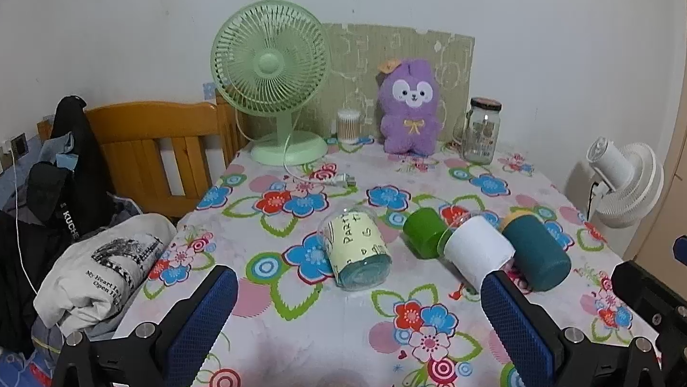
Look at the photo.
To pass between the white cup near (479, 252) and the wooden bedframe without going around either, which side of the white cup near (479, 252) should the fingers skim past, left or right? left
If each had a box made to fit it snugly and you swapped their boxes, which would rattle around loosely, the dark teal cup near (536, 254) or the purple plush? the dark teal cup
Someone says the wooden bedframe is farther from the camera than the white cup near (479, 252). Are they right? yes
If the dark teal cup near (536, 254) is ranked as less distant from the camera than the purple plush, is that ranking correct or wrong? correct
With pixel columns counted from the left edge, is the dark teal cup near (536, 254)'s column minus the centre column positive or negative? positive
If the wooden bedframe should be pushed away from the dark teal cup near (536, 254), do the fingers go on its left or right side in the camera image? right
